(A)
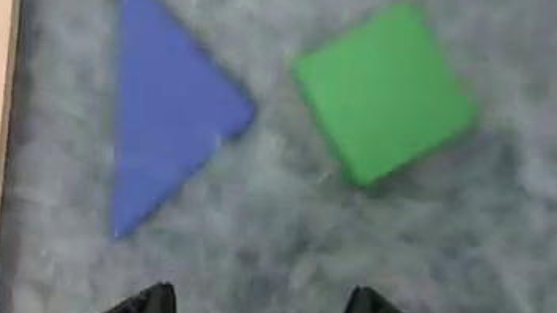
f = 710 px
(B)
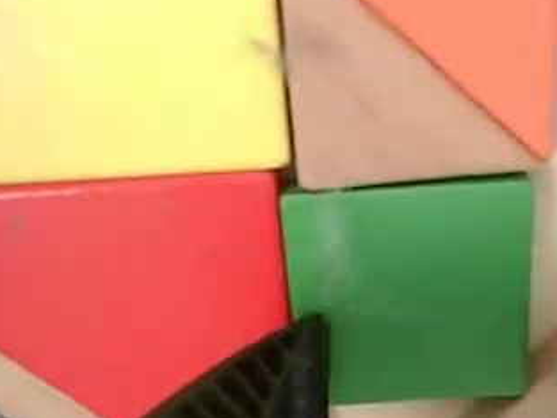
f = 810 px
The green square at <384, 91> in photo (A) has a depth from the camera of 18.1 cm.
